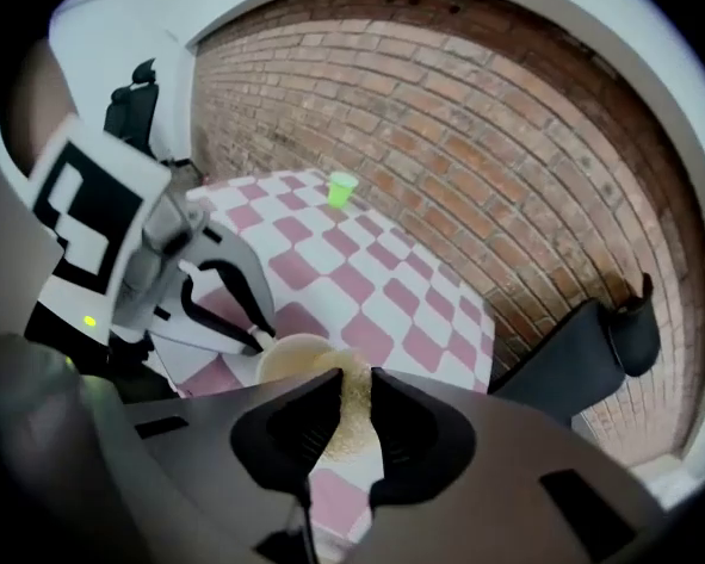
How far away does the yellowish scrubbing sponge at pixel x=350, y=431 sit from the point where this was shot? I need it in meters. ~0.100 meters.
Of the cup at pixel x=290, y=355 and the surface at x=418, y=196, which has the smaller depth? The cup at pixel x=290, y=355.
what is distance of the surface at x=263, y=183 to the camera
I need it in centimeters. ~45.2 centimeters.
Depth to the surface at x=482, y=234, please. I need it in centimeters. ~40.7 centimeters.
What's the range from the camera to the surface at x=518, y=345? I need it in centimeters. ~46.1 centimeters.
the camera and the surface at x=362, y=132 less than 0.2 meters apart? No.
